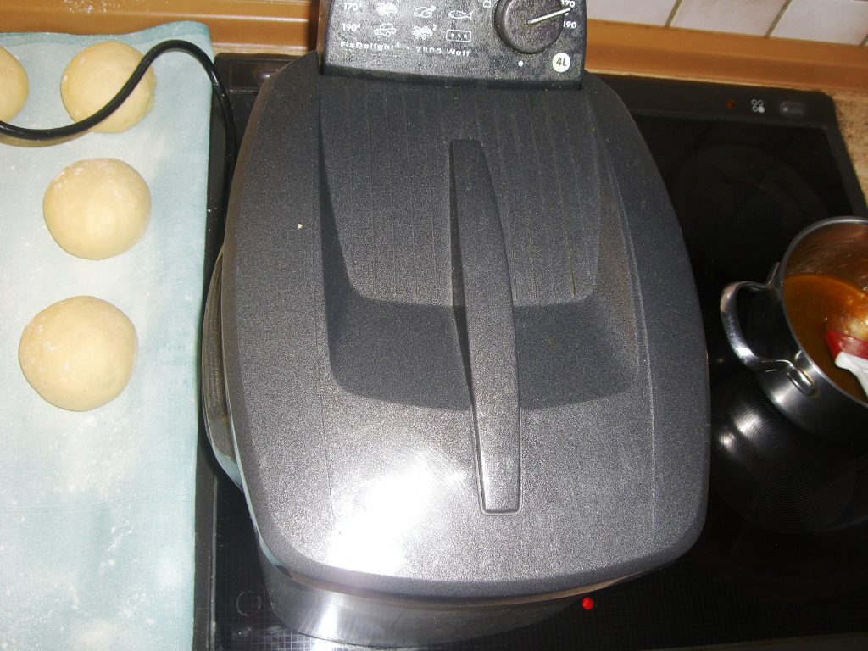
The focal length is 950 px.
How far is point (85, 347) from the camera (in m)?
0.615
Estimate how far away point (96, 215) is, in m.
0.666
